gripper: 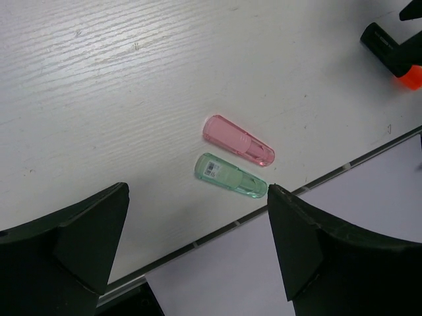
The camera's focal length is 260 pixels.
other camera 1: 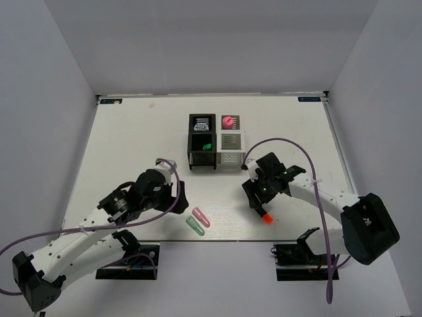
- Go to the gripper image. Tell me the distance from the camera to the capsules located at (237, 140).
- approximately 0.263 metres
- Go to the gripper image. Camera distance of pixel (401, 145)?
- approximately 0.347 metres
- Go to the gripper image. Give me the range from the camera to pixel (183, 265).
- approximately 0.279 metres
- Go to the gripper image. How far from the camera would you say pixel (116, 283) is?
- approximately 0.265 metres
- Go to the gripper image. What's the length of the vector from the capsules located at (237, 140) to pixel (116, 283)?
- approximately 0.191 metres
